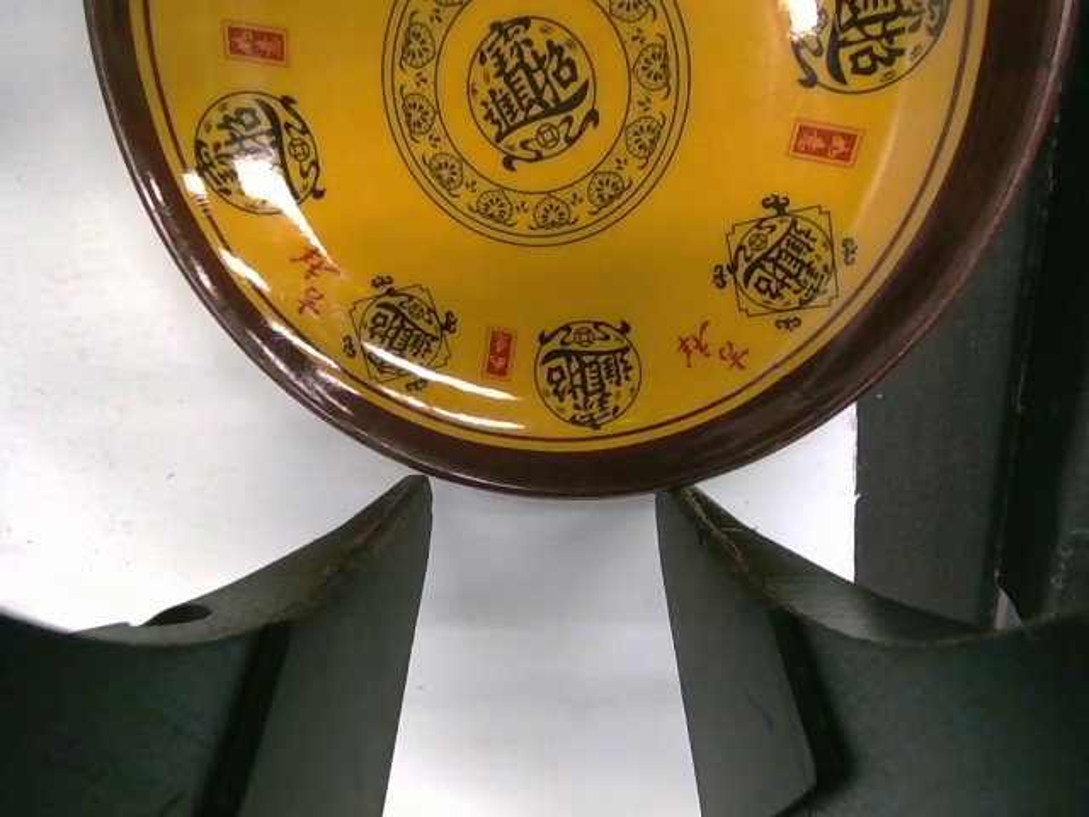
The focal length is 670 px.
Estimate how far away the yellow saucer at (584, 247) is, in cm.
12.2
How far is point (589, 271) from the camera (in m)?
0.132
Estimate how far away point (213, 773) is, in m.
0.061
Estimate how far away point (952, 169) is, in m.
0.107
